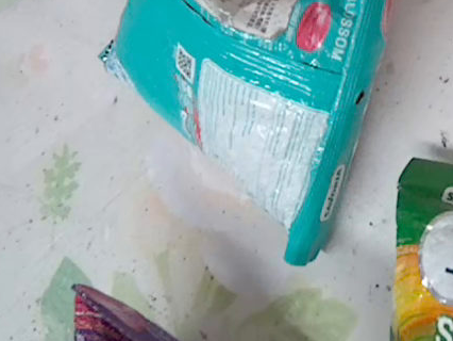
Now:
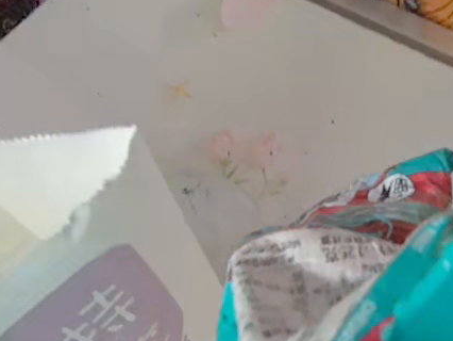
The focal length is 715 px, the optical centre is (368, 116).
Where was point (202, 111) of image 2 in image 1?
out of view
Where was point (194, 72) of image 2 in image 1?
out of view
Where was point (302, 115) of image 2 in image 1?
out of view
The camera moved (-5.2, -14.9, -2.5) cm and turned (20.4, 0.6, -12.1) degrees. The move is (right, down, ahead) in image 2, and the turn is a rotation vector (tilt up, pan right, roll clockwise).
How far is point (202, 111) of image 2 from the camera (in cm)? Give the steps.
In image 1: out of view, so can't triangulate
Depth ≈ 55.8 cm
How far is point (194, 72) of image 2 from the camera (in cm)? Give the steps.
In image 1: out of view, so can't triangulate
Depth ≈ 58.4 cm
